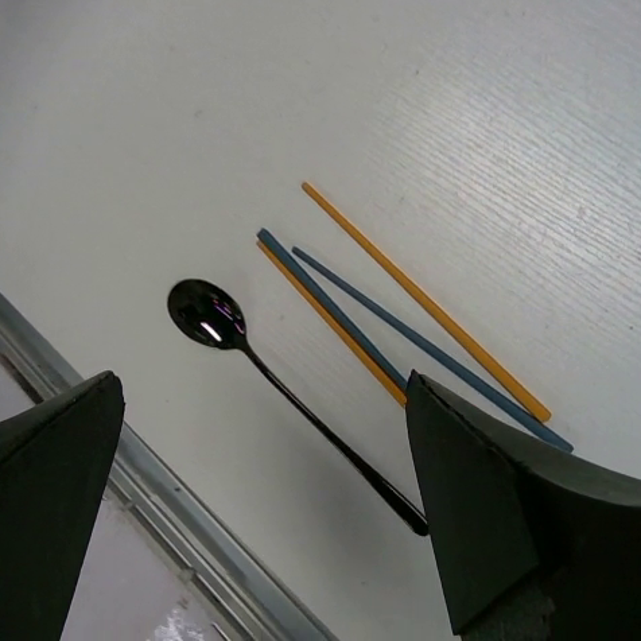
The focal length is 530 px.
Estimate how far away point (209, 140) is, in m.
0.34
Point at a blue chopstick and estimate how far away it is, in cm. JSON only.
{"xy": [434, 350], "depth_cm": 29.1}
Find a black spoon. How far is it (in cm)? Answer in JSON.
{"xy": [202, 310], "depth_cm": 32.7}
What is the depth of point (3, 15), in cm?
39.6
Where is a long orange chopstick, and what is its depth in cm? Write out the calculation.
Pixel: (529, 401)
Opposite edges: (302, 185), (548, 419)
Span in the image = √((548 − 302)² + (419 − 185)²) = 340 px
True span ≈ 18.8 cm
Distance = focal length × true span / span in the image = 530 × 18.8 / 340 = 29.3 cm
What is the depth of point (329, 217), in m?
0.31
